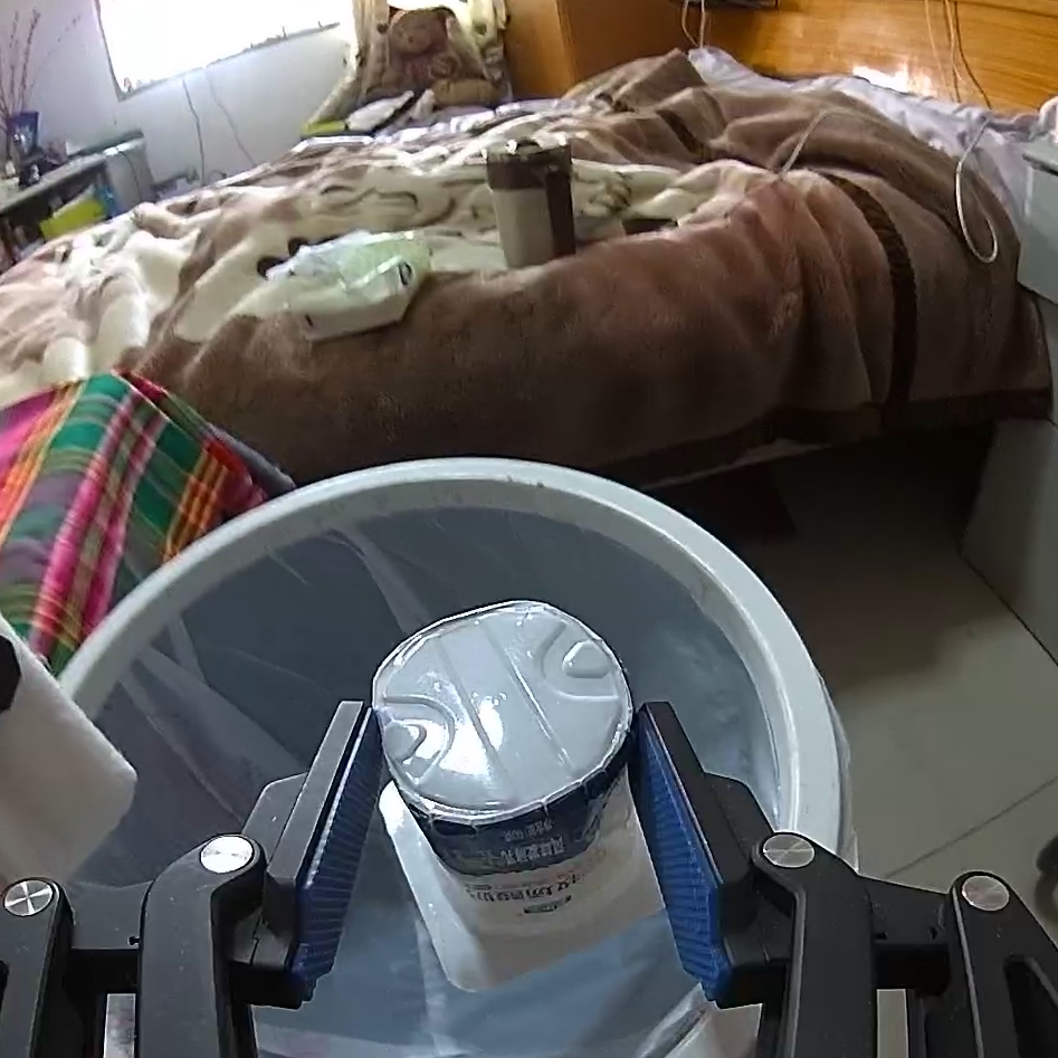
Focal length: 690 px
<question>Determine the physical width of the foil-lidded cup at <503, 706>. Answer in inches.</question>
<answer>Side to side, the width of the foil-lidded cup at <503, 706> is about 1.6 in.</answer>
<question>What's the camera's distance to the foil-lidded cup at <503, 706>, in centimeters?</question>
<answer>From the lens, the foil-lidded cup at <503, 706> is about 11.3 cm away.</answer>
